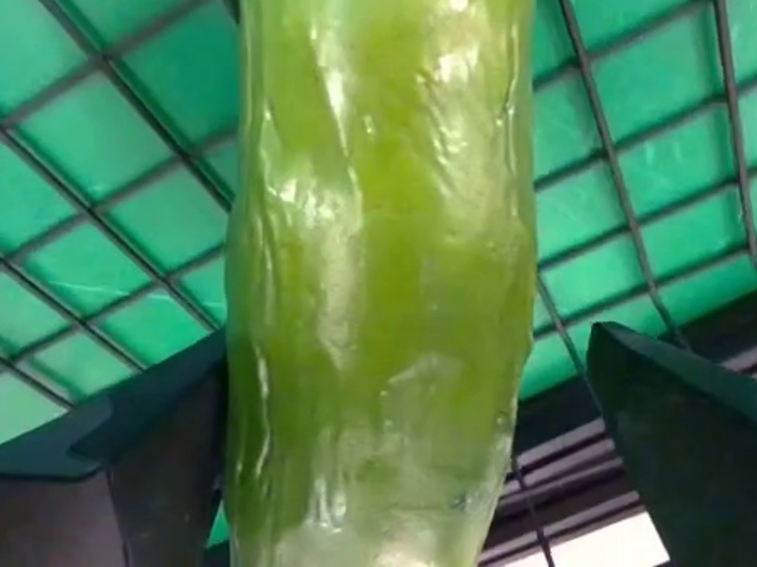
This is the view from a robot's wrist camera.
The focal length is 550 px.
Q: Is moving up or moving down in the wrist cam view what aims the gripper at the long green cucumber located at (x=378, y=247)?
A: up
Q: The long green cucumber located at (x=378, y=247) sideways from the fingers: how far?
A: left: 1.1 cm
